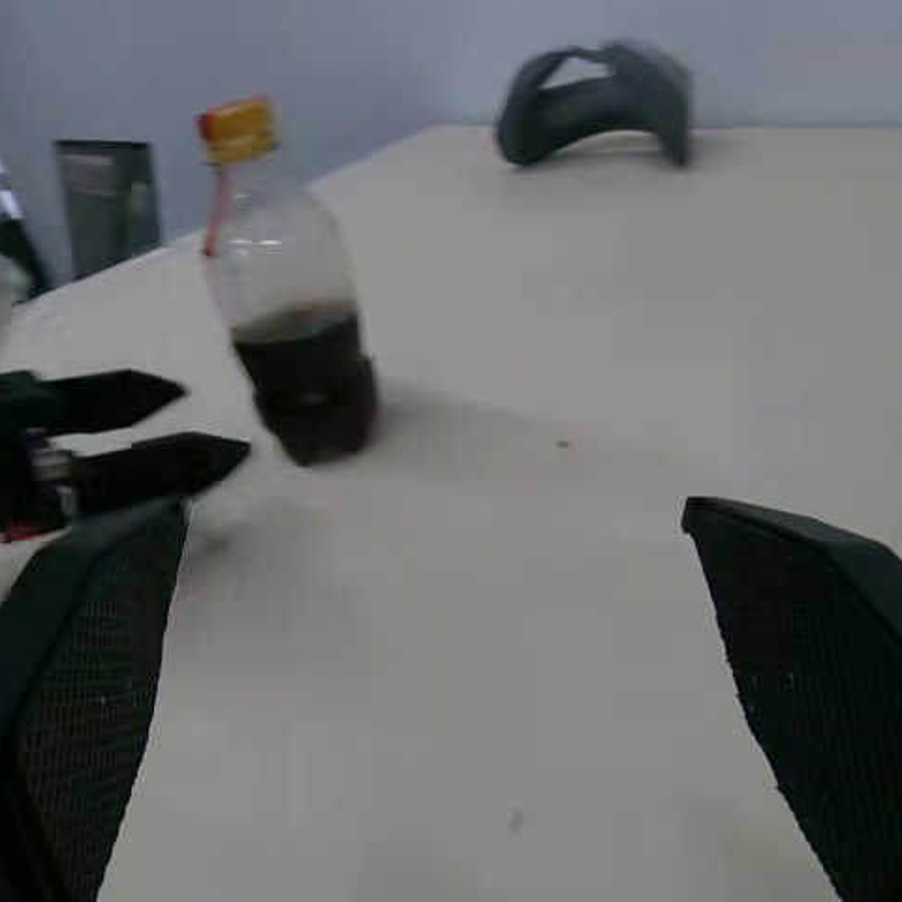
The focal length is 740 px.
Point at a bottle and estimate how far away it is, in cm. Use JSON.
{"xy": [288, 322], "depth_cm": 30.5}
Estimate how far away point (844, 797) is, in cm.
7.0
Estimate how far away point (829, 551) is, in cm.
7.3
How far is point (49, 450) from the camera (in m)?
0.267
